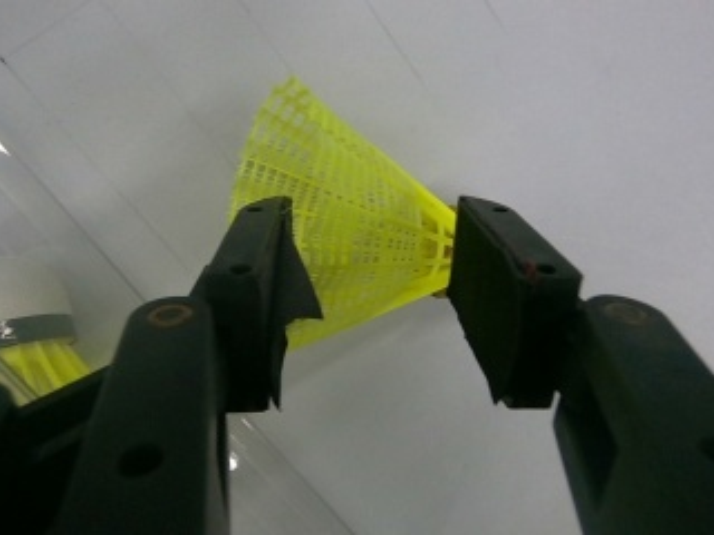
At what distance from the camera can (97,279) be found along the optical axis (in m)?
0.132

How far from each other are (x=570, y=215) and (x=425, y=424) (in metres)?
0.084

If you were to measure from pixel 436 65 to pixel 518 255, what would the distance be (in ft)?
0.276

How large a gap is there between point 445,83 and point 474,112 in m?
0.013

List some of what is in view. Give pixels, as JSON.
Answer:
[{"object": "yellow mesh skirt", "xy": [344, 228]}]

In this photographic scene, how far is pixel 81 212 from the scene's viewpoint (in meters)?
0.129

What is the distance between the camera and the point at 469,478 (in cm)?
16.5

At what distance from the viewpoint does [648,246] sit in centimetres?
16.8

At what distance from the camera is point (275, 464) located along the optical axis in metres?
0.150

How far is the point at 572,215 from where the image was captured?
0.525ft

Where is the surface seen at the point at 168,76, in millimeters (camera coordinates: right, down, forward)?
(-51, -51, 129)

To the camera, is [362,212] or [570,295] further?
[362,212]

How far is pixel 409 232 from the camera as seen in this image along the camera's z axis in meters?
0.122

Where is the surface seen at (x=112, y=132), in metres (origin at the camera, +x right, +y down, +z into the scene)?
(-0.066, -0.036, 0.127)

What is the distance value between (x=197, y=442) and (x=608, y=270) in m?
0.154

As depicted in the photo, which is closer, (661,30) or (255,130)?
(255,130)

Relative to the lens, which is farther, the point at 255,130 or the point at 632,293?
the point at 632,293

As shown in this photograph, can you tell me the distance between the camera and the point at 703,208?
0.560 ft
